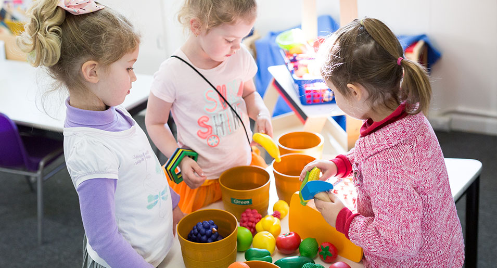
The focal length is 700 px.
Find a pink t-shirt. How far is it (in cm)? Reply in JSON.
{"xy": [208, 109], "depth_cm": 198.6}
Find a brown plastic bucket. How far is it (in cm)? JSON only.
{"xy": [245, 189], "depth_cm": 193.9}
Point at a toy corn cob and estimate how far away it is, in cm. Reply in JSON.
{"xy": [308, 179], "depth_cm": 171.1}
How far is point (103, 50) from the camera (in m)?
1.555
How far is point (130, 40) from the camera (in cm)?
160.2
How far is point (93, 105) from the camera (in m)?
1.606
